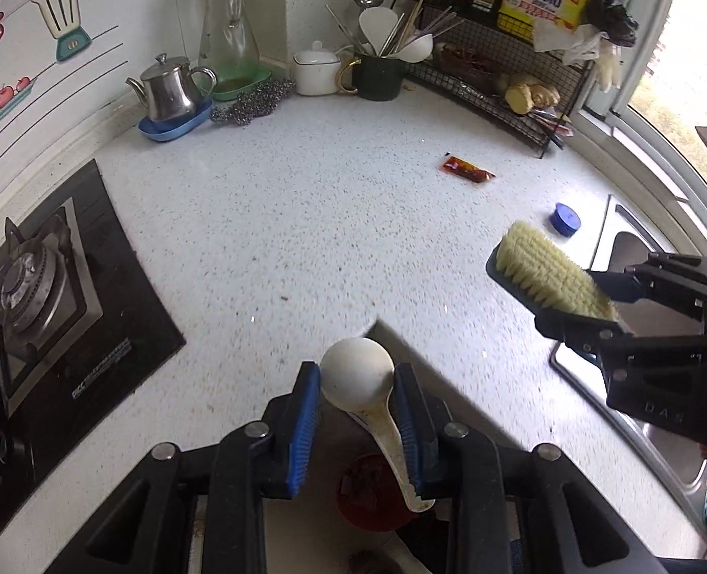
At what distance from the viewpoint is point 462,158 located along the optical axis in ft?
1.283

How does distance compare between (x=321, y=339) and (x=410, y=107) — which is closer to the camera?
(x=321, y=339)

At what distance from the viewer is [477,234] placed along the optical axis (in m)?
0.322

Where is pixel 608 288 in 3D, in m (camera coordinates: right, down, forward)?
(0.152, 0.000, 0.140)

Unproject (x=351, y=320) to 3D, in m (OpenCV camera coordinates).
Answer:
(-0.002, 0.029, 0.264)

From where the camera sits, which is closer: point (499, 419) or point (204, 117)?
point (499, 419)

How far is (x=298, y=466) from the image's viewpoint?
0.067 m

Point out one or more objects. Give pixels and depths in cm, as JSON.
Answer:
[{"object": "counter", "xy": [298, 212], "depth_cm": 31.9}]

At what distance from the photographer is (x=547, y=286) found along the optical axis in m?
0.145

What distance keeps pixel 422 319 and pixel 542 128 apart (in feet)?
1.308

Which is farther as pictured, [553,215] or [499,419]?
[553,215]

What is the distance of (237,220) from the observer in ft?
1.014

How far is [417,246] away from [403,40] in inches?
15.36

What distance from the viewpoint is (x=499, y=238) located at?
0.322 meters

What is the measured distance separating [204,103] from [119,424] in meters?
0.452

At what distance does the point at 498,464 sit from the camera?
0.057 metres

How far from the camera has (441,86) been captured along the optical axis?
18.59 inches

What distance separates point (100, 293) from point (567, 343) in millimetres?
390
